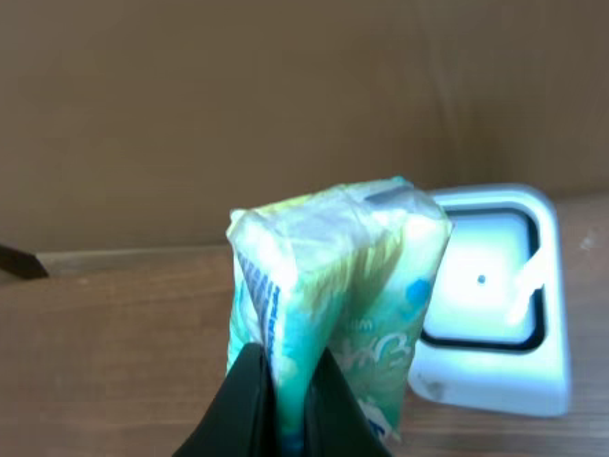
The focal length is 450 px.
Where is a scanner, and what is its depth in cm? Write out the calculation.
Pixel: (488, 304)
Edge pixels: (487, 408), (514, 186)
Size in the image = √((514 − 487)² + (408 − 186)²) = 224 px
True size ≈ 14.0 cm
Distance from the camera = focal length × true size ÷ size in the image = 450 × 14.0 ÷ 224 = 28.1 cm
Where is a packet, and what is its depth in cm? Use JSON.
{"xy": [338, 292], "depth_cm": 8.3}
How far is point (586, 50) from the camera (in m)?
0.23
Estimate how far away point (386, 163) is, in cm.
33.3
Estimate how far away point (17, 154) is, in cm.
39.8
